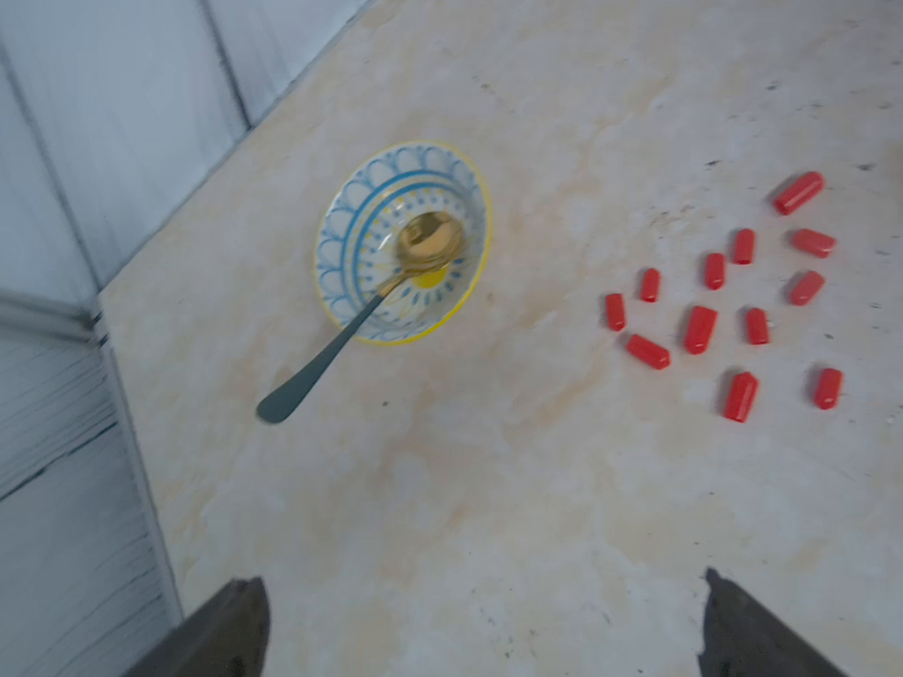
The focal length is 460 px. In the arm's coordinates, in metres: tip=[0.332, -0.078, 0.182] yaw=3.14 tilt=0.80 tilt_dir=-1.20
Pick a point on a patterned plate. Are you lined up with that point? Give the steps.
Patterned plate: at (419, 176)
Where the gripper would land, going straight down: (578, 510)
Error right in the image ≈ -0.080 m
Error up in the image ≈ 0.191 m
Image right, in the arm's axes = (cos(yaw), sin(yaw)) = (cos(3.14), sin(3.14)) = (-1.000, 0.002)
Image up, in the arm's axes = (-sin(yaw), cos(yaw)) = (-0.002, -1.000)
Move = error right · image right + error up · image up = -0.080 · (-1.000, 0.002) + 0.191 · (-0.002, -1.000) = (0.080, -0.191) m
Goal = tip + move = (0.332, -0.078) + (0.080, -0.191) = (0.412, -0.269) m
Distance to move = √(0.080² + (-0.191)²) = 0.207 m
Lined up (within 0.02 m)? 0.207 ≥ 0.02, so no
